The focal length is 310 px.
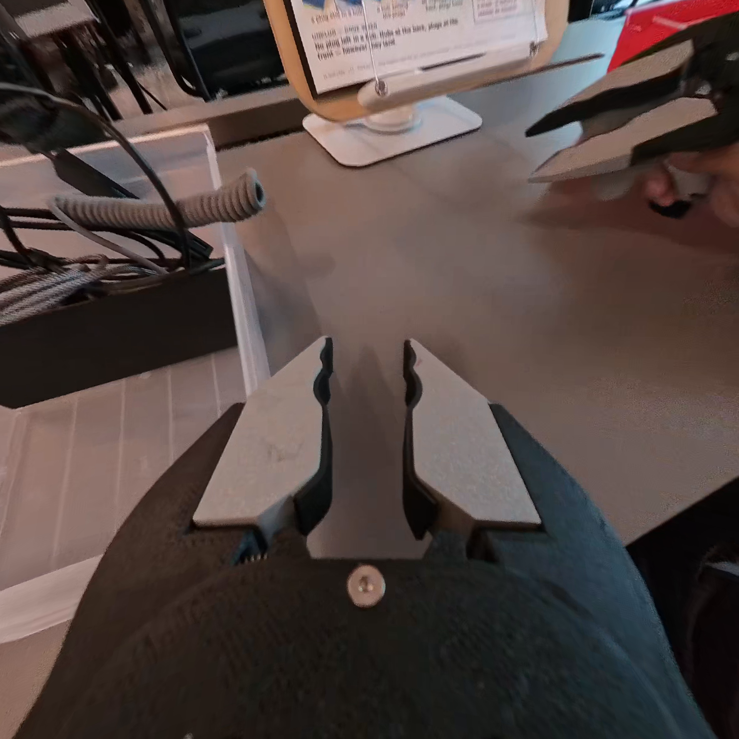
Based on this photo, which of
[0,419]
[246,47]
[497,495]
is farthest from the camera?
[246,47]

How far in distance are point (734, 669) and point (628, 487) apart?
0.619 feet

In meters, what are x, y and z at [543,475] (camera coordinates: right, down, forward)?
(0.041, 0.025, 0.072)

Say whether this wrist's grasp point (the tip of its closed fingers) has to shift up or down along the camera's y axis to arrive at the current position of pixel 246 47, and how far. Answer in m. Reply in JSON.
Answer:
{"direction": "up", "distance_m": 1.405}

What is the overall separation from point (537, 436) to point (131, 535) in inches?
8.80

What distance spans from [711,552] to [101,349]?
0.53m

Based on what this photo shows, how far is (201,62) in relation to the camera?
1318mm

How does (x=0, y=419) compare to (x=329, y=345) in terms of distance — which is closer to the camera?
(x=329, y=345)

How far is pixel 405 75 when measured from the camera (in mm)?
299

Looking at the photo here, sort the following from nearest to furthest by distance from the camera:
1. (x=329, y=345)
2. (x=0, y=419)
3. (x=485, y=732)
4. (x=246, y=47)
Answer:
(x=485, y=732), (x=329, y=345), (x=0, y=419), (x=246, y=47)

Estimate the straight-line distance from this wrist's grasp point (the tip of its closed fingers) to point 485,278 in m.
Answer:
0.19

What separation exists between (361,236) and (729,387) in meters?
0.33

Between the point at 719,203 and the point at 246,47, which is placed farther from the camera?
the point at 246,47

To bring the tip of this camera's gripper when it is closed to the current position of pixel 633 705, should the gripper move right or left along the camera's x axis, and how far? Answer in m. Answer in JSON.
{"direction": "right", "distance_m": 0.033}

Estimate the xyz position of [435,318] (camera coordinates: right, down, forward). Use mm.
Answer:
(58, -44, 269)

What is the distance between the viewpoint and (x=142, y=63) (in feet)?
8.92

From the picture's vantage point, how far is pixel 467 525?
63 millimetres

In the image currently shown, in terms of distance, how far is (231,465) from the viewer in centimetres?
7.4

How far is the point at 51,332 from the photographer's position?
19.1 centimetres

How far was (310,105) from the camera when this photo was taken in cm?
29.5

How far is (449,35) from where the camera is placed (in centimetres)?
31.1

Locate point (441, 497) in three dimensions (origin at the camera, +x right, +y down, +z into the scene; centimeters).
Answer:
(1.6, 2.8, 6.7)

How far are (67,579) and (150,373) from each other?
0.481 feet

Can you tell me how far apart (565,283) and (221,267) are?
28.9 cm

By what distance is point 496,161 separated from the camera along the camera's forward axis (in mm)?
393

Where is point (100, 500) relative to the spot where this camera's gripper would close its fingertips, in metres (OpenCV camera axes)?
(-0.174, 0.100, 0.049)

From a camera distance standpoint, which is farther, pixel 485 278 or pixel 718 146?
pixel 485 278
